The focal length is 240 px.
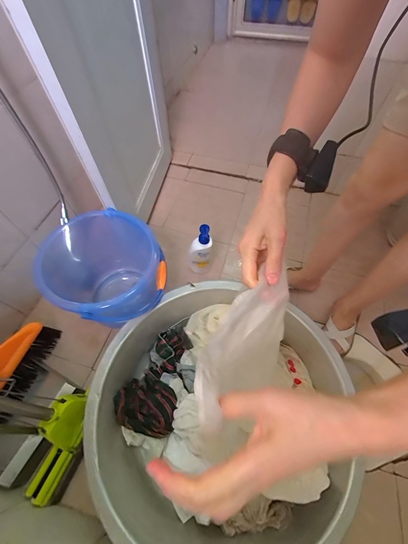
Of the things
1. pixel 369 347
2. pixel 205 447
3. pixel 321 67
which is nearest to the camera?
pixel 321 67

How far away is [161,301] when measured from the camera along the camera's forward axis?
0.708m

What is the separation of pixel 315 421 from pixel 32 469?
77.5cm

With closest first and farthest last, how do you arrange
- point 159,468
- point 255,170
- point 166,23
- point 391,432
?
1. point 391,432
2. point 159,468
3. point 255,170
4. point 166,23

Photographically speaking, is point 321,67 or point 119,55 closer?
point 321,67

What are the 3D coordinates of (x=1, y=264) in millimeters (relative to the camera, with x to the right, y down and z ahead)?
(-604, -22, 723)

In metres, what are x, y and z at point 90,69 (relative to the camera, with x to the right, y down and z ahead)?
(-0.280, -0.500, 0.599)

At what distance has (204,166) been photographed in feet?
4.041

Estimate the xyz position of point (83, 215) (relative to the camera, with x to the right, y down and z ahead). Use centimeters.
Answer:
(-34.5, -16.2, 69.2)

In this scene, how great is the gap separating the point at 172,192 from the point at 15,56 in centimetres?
66.4

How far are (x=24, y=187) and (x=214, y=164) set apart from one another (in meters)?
0.845

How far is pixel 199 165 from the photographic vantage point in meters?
1.229

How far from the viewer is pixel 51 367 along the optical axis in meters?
0.784

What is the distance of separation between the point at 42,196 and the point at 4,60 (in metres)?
0.351

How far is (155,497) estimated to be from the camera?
23.89 inches

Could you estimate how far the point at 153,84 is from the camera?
0.903 meters

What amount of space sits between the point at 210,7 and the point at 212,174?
147.8 centimetres

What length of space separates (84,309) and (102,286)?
33.8 centimetres

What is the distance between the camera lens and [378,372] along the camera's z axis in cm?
78.8

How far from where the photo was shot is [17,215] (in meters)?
0.751

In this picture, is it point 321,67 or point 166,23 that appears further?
point 166,23

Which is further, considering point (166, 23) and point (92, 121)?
point (166, 23)

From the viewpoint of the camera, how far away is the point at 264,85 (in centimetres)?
165.4
